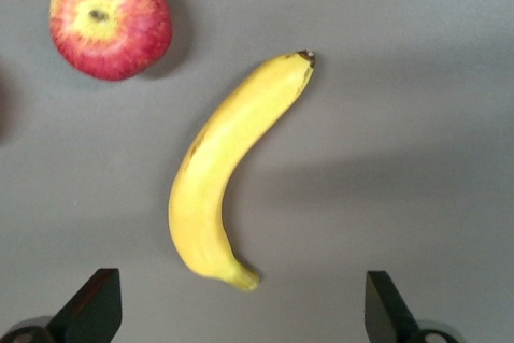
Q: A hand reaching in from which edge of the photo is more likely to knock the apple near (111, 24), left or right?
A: left
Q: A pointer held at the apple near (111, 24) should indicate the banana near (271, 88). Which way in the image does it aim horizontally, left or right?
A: right
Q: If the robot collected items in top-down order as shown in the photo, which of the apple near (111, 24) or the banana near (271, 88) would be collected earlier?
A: the apple
